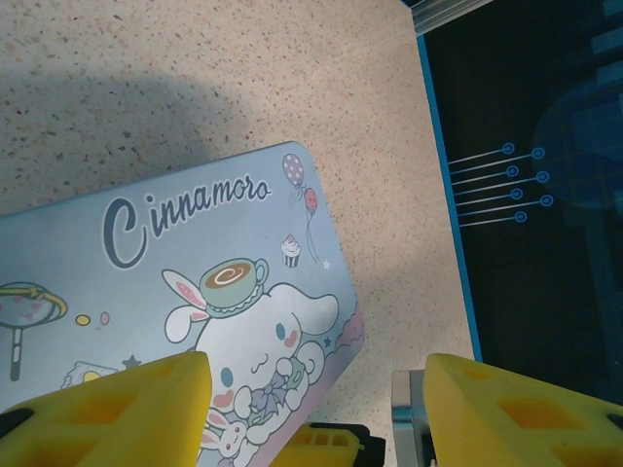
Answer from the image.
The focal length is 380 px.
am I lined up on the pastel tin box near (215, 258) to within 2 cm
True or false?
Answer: false
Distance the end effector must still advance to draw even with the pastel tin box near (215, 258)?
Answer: Around 64 mm to go.
